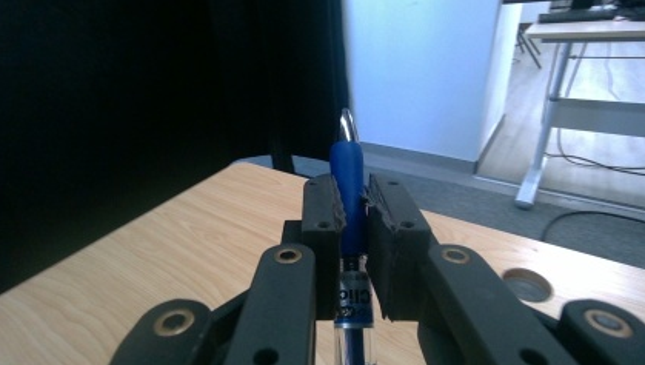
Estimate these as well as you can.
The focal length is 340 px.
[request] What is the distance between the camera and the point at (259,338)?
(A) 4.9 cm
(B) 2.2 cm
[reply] A
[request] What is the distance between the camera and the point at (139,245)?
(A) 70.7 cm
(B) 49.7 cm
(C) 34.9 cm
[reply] B
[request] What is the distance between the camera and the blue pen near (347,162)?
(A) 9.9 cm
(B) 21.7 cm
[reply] A
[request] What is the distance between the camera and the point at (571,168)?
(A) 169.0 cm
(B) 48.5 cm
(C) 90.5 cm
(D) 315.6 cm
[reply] A
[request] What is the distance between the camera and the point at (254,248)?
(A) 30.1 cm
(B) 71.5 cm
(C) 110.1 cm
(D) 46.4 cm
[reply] D
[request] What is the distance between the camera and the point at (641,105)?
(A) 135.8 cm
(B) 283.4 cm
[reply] A
